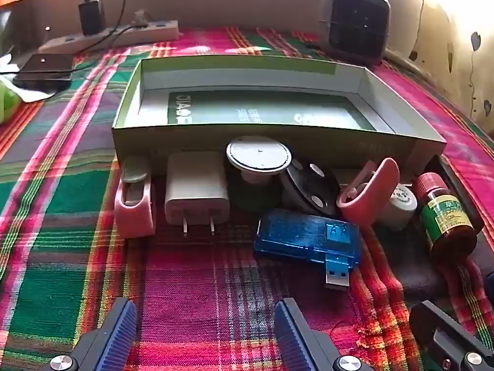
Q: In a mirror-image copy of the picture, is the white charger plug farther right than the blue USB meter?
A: yes
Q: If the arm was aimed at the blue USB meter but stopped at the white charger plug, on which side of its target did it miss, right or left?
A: left
